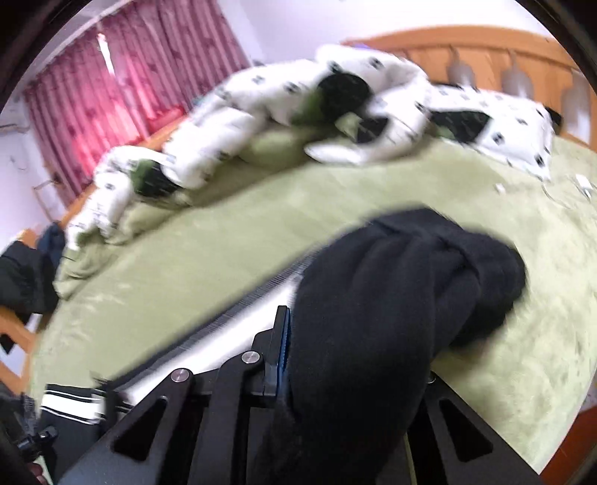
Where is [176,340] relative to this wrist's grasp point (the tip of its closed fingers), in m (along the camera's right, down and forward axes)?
(-0.145, 0.062, 0.093)

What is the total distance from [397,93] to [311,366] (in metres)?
0.573

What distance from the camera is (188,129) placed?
49.0 centimetres

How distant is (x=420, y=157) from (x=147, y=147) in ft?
3.166

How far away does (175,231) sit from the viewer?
0.522 metres

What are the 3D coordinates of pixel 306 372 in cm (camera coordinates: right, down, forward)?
(0.1, 3.6, 6.3)

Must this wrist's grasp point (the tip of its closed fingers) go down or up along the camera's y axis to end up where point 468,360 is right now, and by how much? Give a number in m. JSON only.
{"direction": "down", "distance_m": 0.055}

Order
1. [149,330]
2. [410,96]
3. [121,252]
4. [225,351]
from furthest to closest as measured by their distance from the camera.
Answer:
[121,252], [410,96], [149,330], [225,351]

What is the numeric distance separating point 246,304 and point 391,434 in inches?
8.12

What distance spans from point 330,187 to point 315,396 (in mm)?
405

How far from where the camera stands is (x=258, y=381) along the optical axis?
6.8 centimetres

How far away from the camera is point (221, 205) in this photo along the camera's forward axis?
1.764ft

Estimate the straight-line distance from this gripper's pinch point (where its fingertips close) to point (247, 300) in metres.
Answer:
0.125

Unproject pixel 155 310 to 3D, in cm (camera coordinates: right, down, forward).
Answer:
(-24.7, 9.4, 32.2)

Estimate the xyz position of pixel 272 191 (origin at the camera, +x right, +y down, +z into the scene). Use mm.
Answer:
(-68, -140, 495)

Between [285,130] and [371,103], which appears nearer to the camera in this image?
[371,103]

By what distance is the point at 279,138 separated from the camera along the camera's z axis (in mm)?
495

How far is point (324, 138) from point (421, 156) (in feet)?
0.780

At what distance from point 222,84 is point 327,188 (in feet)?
1.231

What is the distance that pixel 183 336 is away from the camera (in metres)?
0.224

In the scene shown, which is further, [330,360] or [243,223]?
[243,223]

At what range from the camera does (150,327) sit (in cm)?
29.7

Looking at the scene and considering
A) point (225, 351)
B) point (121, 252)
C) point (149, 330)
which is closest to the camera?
point (225, 351)

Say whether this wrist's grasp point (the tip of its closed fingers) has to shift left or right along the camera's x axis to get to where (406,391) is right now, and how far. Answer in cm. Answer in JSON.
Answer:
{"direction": "right", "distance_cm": 2.9}

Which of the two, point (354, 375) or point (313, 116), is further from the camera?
point (313, 116)

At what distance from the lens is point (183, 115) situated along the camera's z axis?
5.242 feet

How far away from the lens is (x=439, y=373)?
0.490ft
